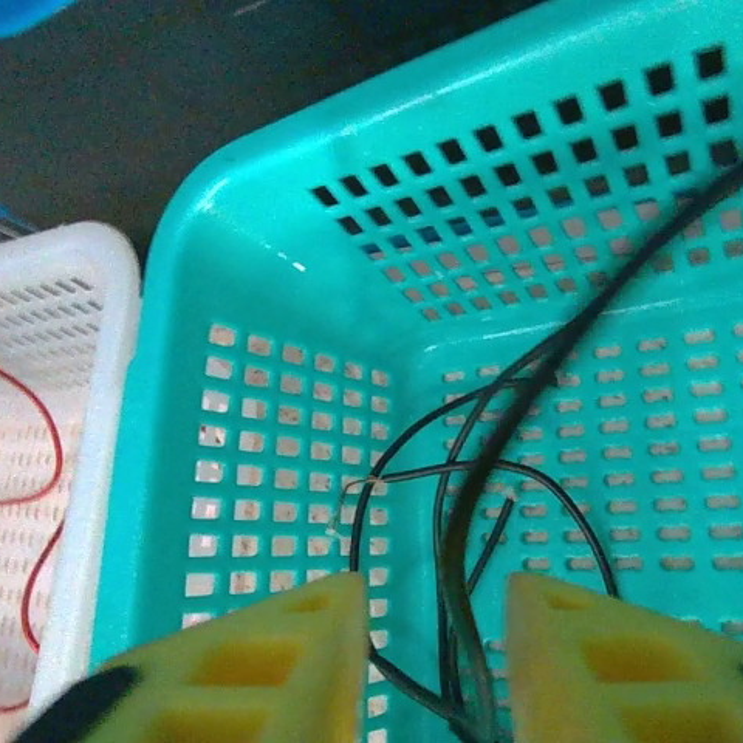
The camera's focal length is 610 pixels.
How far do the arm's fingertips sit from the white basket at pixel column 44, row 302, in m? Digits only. 0.234
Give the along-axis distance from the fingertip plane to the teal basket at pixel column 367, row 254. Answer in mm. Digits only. 133
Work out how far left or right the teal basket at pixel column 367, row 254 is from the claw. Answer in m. left 0.022
